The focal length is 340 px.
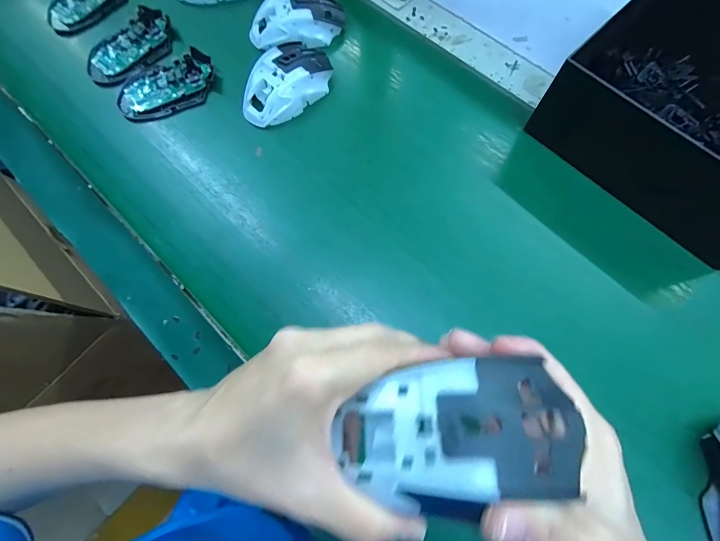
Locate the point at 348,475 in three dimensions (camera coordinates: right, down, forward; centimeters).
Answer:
(-0.5, 9.4, 15.8)

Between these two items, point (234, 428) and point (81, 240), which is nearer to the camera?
point (234, 428)

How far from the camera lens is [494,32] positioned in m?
0.42

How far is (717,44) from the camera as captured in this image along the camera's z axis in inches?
13.90

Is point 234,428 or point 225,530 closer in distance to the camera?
point 234,428

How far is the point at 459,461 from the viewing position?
137 mm

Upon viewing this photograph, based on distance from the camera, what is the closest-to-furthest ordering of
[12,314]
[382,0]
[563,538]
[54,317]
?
[563,538]
[12,314]
[54,317]
[382,0]

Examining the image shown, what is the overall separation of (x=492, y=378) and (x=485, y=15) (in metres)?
0.47

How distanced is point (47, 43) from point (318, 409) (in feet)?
1.97

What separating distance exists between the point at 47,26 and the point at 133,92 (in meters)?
0.19

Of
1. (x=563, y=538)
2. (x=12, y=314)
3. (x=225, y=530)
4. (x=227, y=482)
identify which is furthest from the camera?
(x=12, y=314)

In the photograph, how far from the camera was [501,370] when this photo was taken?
15.1cm

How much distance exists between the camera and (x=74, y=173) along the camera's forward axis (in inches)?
15.07

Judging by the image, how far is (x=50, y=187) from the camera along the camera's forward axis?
380 millimetres

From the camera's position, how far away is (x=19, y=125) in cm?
39.2

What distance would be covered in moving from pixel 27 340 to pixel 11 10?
46.4 cm

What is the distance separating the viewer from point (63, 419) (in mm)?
207

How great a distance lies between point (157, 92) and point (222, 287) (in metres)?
0.25

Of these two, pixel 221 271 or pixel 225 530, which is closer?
pixel 225 530

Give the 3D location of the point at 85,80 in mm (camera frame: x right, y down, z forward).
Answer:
(-331, -230, 414)

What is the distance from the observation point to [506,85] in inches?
15.38

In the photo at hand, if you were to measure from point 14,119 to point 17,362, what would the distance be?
0.908ft

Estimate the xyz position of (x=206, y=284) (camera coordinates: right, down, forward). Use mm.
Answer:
(-154, 15, 345)
